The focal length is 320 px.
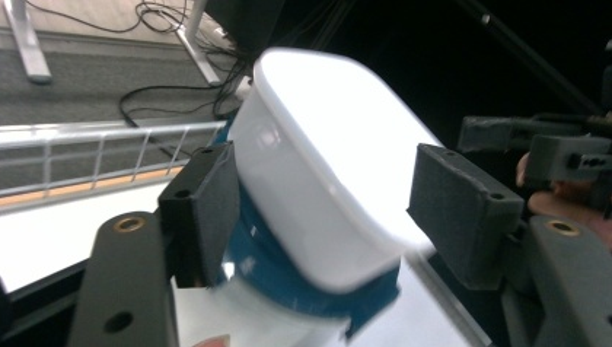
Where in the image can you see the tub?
(324, 166)

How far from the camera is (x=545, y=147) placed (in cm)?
17.3

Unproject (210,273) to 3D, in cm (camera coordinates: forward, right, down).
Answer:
(8.1, -2.5, 2.6)

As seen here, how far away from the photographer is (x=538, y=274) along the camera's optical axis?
0.207ft

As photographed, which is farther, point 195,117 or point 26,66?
point 195,117

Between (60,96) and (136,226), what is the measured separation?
5.238 feet

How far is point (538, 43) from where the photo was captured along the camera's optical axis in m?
1.026

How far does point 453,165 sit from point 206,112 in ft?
5.713

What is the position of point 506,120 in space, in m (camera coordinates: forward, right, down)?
(0.231, 0.147, -0.039)

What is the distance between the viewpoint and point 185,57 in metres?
1.921

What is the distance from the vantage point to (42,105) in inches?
48.33

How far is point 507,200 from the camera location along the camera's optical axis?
7.4 cm

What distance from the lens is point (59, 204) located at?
364 mm

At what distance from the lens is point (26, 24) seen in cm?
140.9

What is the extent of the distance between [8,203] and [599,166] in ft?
1.692

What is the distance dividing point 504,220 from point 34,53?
181.7cm

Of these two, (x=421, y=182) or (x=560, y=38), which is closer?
(x=421, y=182)

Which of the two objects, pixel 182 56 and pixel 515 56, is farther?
pixel 182 56
